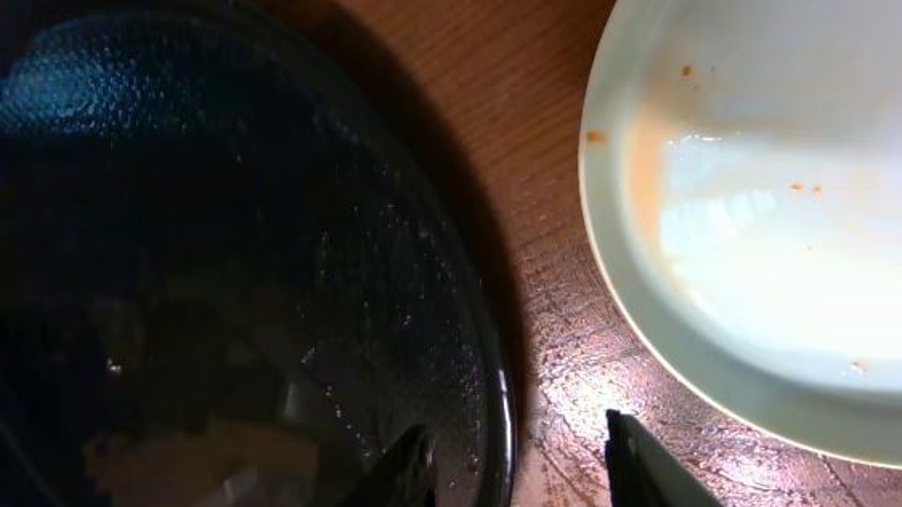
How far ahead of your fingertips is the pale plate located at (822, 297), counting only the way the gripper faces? 8.1 cm.
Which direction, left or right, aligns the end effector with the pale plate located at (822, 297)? Right.
